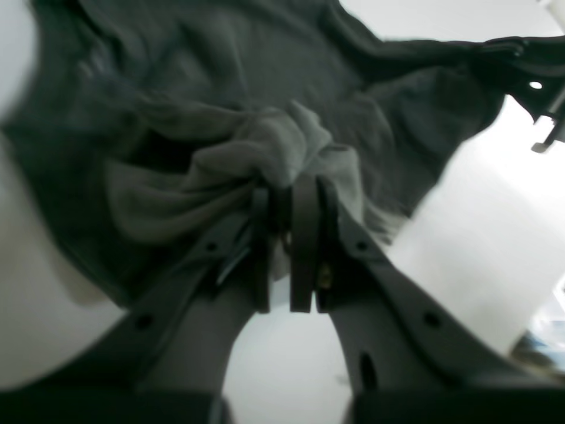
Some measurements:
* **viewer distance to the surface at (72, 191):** 8.3 in.
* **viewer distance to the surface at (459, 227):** 13.5 in.
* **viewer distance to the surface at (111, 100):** 9.2 in.
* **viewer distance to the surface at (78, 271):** 8.2 in.
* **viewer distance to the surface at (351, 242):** 3.4 in.
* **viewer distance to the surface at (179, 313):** 2.5 in.
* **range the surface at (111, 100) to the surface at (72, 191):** 2.8 in.
